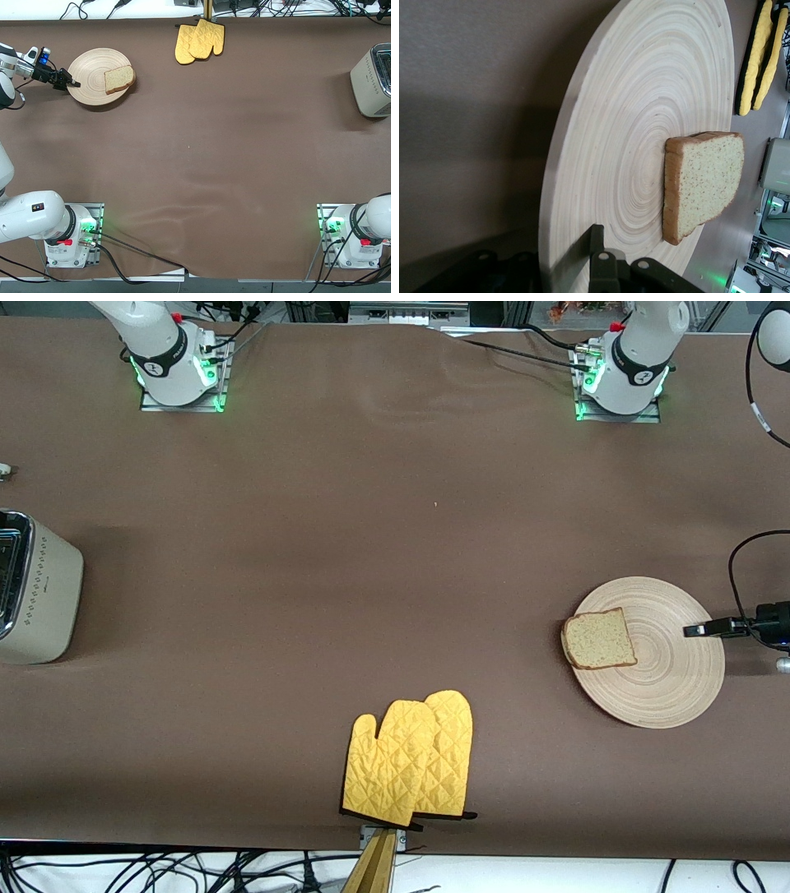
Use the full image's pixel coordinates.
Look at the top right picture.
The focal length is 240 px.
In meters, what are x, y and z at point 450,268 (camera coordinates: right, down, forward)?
(-0.064, 0.052, 0.103)

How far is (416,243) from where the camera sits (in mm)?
100

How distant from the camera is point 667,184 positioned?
240 millimetres

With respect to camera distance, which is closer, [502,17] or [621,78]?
[502,17]

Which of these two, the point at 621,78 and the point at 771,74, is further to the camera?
the point at 771,74

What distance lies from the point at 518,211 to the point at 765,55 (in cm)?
60.8

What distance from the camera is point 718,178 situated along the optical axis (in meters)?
0.276

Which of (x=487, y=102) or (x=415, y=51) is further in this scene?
(x=487, y=102)

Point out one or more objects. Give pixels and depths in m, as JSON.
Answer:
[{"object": "plate", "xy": [643, 110], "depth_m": 0.182}, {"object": "bread", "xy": [705, 183], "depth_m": 0.262}]

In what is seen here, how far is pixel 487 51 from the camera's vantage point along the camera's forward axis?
10.6 centimetres

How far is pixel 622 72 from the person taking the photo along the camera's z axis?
137 mm

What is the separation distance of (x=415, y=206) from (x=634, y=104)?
0.136m

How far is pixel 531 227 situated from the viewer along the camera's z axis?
0.473 feet

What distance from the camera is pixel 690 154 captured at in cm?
23.2

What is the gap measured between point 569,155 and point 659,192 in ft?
0.547

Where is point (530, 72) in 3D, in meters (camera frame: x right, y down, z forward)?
(-0.034, -0.040, 0.123)

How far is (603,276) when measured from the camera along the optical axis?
9.5cm

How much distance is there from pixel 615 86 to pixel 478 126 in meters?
0.076
